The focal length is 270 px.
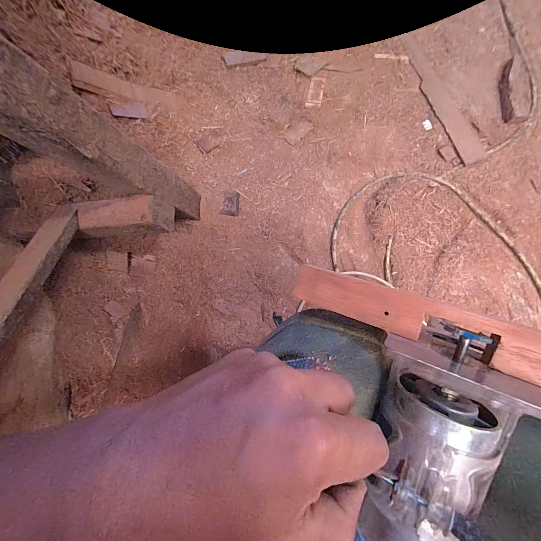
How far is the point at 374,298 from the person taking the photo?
0.20 meters

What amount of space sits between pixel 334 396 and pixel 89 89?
0.67 m

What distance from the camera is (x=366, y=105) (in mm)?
685

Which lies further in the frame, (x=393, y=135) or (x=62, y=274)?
(x=393, y=135)

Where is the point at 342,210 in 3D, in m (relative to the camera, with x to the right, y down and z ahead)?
(0.166, -0.139, 0.626)

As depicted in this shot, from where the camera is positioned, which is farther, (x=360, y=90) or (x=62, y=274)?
(x=360, y=90)

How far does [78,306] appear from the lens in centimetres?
59.9

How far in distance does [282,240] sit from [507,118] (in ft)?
1.99

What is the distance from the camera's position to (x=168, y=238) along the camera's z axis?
0.60 metres

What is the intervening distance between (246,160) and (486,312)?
0.63 metres

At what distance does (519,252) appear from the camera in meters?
0.58

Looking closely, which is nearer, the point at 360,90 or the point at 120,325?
the point at 120,325

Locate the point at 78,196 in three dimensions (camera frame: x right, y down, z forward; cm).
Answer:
(-34.8, -13.5, 49.3)

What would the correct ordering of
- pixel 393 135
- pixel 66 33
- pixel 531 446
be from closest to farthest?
pixel 531 446 < pixel 66 33 < pixel 393 135

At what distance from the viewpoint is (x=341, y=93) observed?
69.4cm

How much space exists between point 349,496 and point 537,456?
15.3 centimetres

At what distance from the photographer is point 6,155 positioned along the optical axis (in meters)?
0.44

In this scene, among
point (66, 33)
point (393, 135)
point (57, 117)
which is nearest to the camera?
point (57, 117)

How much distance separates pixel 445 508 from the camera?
0.15 m

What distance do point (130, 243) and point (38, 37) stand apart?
0.37 m

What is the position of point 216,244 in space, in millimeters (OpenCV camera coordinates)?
(-123, -60, 613)

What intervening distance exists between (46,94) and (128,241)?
332 mm

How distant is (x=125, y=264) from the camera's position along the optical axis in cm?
59.3
